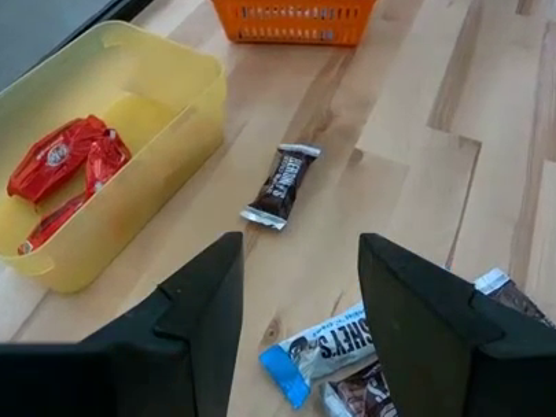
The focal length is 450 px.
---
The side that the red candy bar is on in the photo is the left.
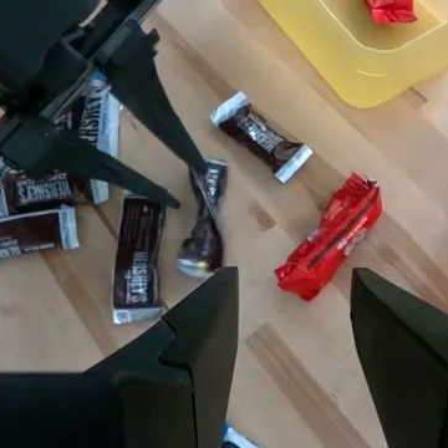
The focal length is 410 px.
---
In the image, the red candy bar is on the right.
